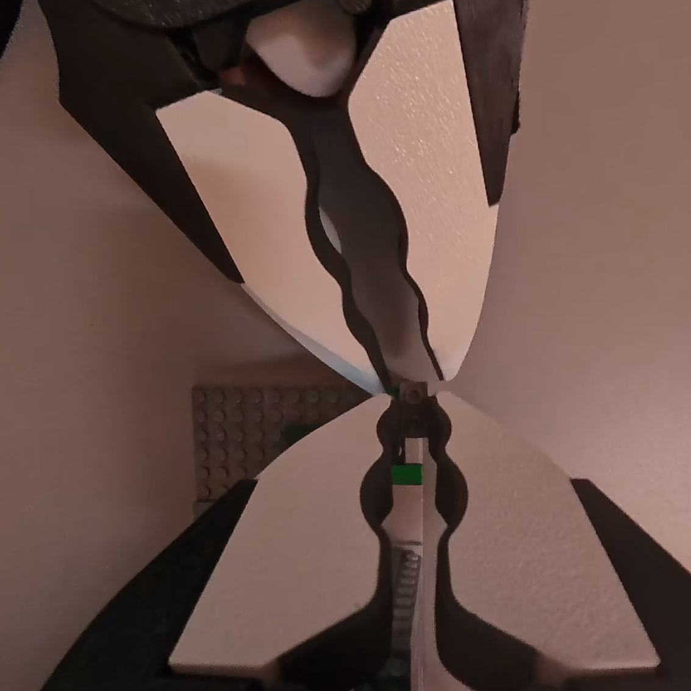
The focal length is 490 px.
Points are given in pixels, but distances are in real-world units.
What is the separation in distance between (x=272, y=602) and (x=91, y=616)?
0.20 meters

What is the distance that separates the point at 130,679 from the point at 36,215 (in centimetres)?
22.3

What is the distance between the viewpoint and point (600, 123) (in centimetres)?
19.3

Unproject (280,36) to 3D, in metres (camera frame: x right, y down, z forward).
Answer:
(-0.013, -0.068, 0.131)

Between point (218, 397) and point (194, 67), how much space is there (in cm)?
12.3

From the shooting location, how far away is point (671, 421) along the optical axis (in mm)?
177

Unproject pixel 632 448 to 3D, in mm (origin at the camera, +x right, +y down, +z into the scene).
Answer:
(116, 42, 179)

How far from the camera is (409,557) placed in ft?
0.61

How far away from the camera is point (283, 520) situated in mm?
84

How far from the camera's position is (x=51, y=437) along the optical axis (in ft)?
0.76

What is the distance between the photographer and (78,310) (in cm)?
23.2

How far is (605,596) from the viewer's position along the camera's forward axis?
0.06 m

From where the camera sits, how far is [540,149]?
19.7 cm

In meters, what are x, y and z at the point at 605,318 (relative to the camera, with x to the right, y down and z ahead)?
(0.104, -0.009, 0.186)

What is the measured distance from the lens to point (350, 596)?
0.07 metres
